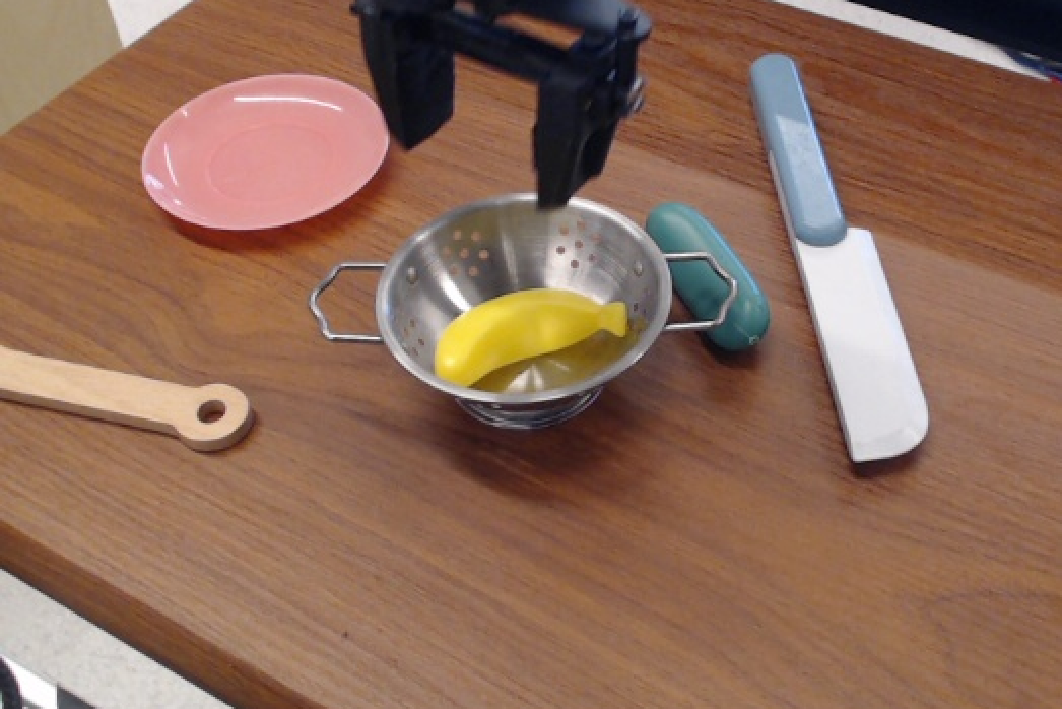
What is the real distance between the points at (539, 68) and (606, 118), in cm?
2.9
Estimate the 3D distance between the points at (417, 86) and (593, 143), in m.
0.059
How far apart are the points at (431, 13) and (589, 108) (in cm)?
6.0
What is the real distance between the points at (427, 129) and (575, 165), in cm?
6.6
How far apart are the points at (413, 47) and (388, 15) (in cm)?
1.5
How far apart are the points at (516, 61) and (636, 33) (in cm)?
4.4
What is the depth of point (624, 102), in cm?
35.0
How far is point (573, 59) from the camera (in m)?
0.349
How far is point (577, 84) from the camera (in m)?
0.343
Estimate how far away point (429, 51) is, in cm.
39.2
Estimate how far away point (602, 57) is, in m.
0.346
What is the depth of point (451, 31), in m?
0.368
